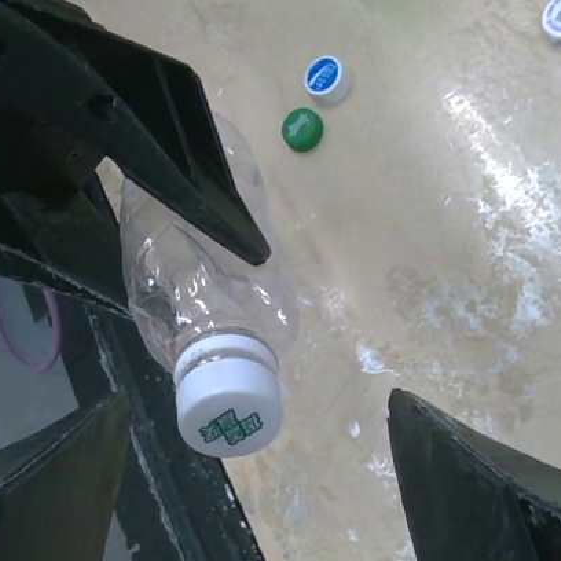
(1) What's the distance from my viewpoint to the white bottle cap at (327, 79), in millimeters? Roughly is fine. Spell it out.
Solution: Three hundred eighty-one millimetres.
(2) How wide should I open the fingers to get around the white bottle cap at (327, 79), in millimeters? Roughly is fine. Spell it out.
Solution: Thirty-four millimetres.
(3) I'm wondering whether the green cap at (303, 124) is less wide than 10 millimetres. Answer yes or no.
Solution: No.
